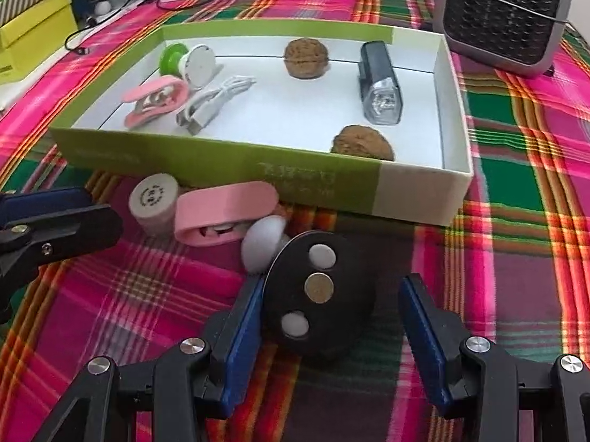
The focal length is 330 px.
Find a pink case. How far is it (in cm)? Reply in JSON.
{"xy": [226, 211], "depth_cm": 12.6}
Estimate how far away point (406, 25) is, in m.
0.302
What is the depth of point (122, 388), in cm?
6.0
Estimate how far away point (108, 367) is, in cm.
6.1
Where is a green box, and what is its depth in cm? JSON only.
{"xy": [226, 160], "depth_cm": 13.7}
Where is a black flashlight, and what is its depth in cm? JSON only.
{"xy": [379, 86], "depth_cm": 17.2}
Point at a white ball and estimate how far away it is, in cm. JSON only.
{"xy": [262, 242], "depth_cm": 11.7}
